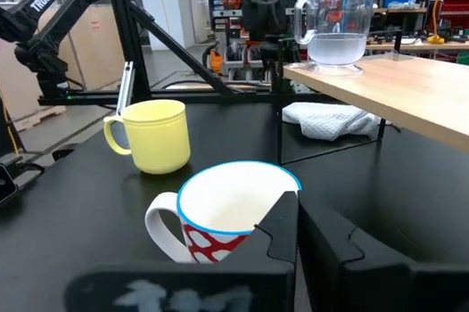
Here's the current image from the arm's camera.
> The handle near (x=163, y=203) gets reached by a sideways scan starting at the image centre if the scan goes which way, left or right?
left
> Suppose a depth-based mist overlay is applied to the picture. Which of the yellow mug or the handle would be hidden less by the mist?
the handle
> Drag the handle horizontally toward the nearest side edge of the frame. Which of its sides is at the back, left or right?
right
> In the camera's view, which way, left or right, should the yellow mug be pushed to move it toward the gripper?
right
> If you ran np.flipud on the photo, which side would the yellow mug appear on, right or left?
left
